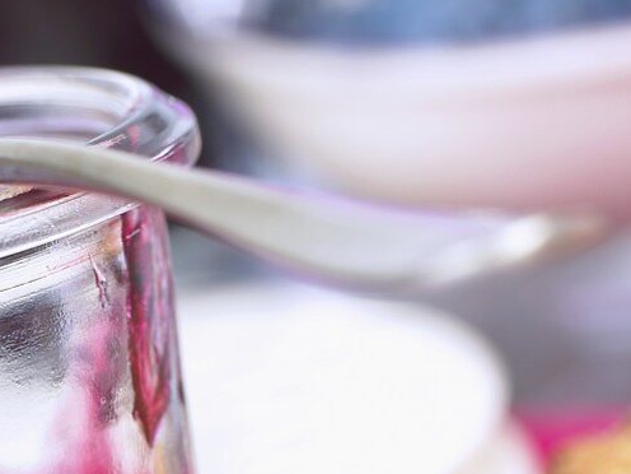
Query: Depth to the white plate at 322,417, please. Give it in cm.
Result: about 48.7 cm
